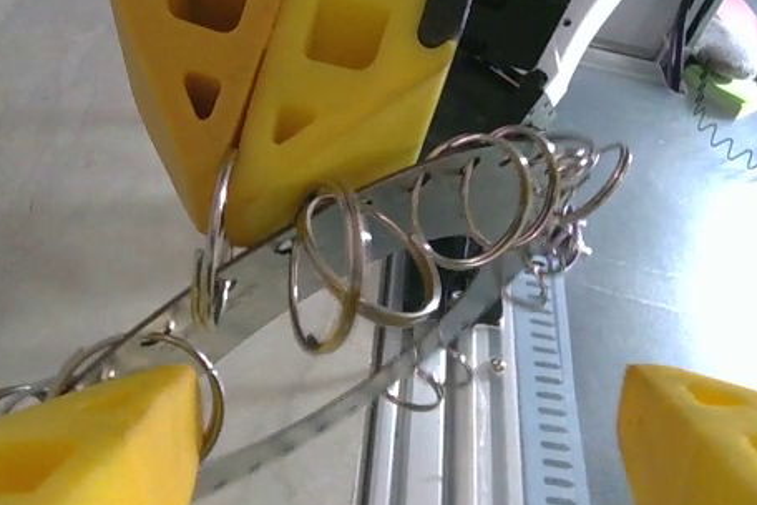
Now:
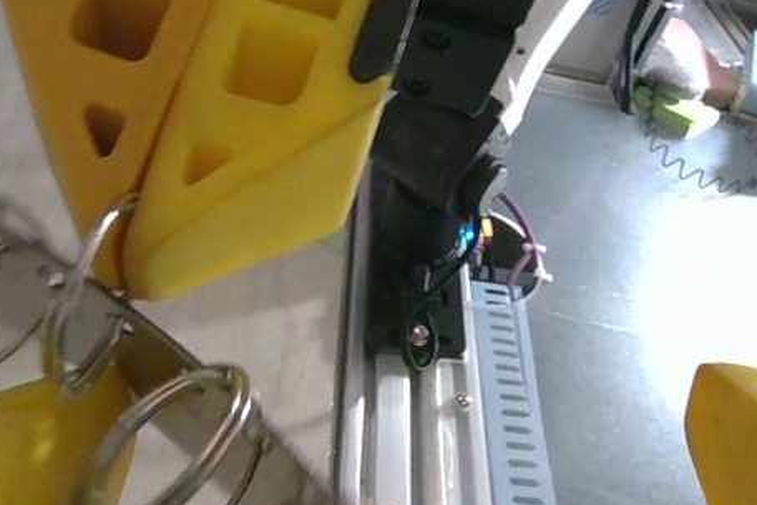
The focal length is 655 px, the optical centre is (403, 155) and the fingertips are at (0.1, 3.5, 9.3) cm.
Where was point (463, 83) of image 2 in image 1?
[519, 41]
